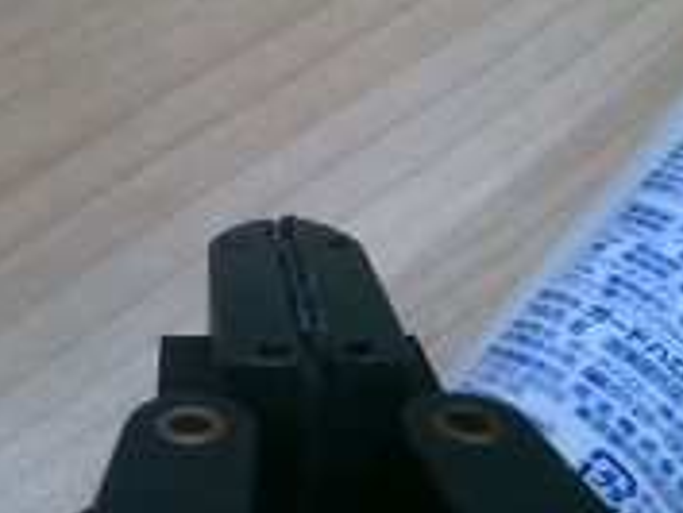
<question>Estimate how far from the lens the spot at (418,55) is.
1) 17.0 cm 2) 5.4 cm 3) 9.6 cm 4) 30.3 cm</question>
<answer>1</answer>
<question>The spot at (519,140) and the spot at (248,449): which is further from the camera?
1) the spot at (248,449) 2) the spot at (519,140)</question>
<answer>2</answer>
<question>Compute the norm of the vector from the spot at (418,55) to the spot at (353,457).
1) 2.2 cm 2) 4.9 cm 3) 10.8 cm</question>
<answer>3</answer>
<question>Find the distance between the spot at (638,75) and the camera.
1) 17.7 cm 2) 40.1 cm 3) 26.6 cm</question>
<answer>1</answer>
